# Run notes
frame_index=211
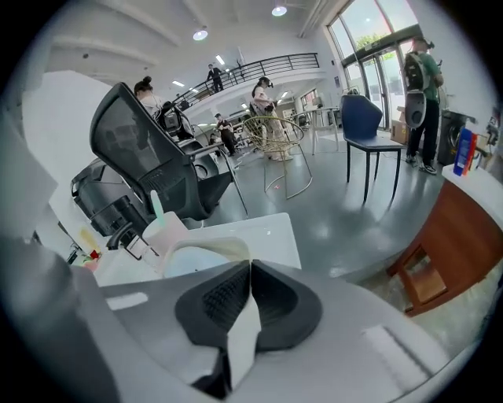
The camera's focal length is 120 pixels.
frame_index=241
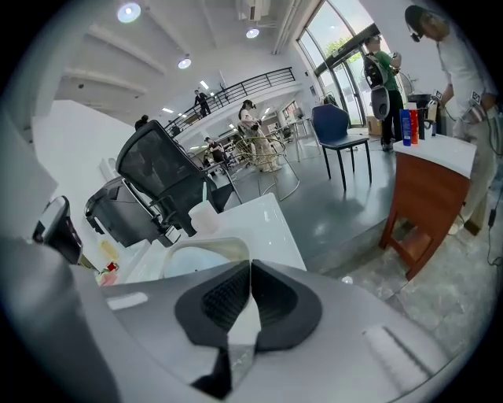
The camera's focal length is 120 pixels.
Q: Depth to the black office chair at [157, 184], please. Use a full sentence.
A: The photo places the black office chair at [157, 184] at a depth of 61.1 cm.
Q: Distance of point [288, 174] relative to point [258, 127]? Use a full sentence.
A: The distance from point [258, 127] to point [288, 174] is 108.4 cm.
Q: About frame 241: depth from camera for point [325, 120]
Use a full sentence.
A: From where the picture was taken, point [325, 120] is about 100.1 cm away.
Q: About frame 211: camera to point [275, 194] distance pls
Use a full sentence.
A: Point [275, 194] sits 122.3 cm from the camera.
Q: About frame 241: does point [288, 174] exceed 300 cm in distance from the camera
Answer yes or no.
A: no
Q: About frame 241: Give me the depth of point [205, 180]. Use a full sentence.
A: The photo places point [205, 180] at a depth of 62.2 cm.
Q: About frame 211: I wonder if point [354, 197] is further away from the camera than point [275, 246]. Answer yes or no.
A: yes
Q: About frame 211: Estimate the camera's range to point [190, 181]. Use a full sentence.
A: The camera is separated from point [190, 181] by 44.5 cm.
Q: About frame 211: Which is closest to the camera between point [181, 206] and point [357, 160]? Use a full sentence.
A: Of point [181, 206] and point [357, 160], the lower depth value goes to point [181, 206].
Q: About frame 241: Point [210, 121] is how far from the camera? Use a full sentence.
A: From where the picture was taken, point [210, 121] is about 465.1 cm away.
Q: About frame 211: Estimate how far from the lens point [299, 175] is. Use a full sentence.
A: Point [299, 175] is at a depth of 140.3 cm.
